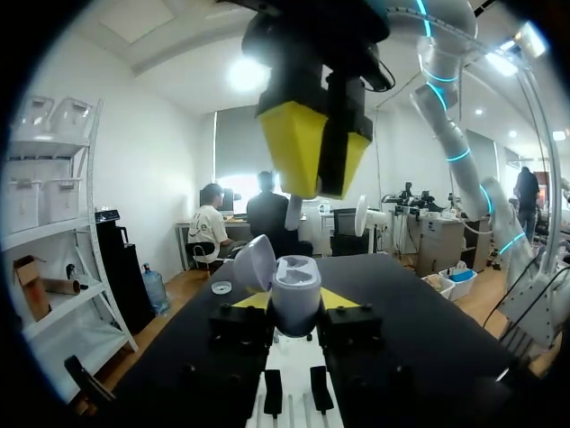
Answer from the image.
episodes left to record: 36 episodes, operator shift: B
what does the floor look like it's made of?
It looks like wood or a wood-effect laminate.
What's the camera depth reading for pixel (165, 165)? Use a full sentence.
Pixel (165, 165) is at a depth of 2.05 m.
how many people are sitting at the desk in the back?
two
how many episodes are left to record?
There are 36 episodes left to record.
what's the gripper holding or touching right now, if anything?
a small pale case with its lid open
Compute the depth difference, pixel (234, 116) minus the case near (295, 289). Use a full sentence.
From the viewpoint, pixel (234, 116) is farther than the case near (295, 289) by approximately 2.70 m.
